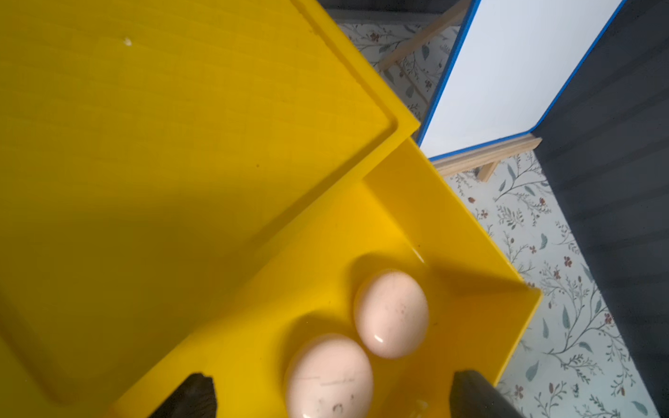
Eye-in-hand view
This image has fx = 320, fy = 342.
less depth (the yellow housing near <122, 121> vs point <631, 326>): The yellow housing near <122, 121>
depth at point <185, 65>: 13.0 cm
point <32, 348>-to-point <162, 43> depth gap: 4.3 cm
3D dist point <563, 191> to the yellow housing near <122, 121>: 67.0 cm
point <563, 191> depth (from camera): 57.5 cm
